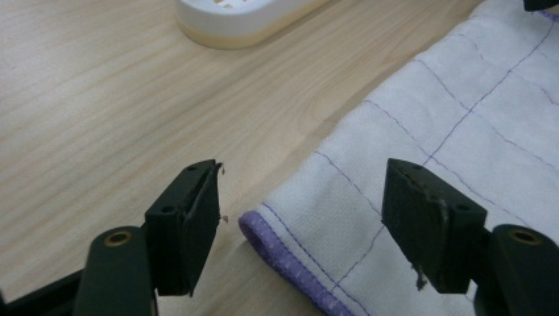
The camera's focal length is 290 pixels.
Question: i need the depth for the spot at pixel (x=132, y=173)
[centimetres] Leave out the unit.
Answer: 13.3

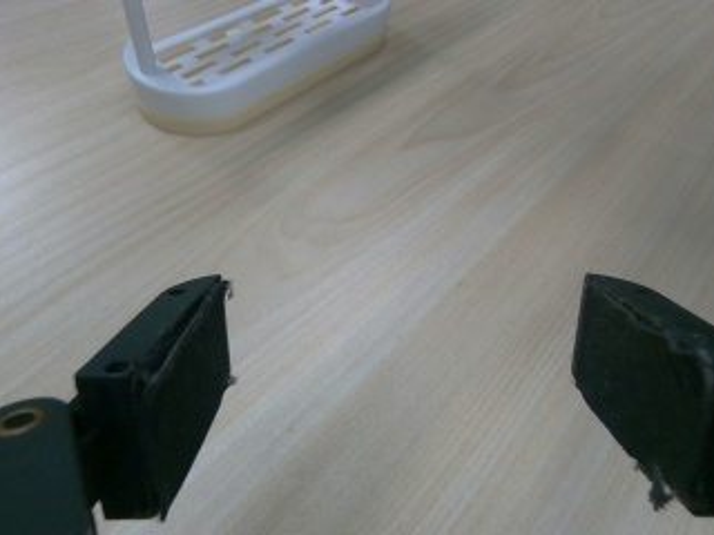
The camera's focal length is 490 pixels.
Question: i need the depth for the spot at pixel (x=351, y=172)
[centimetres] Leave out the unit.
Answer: 23.4

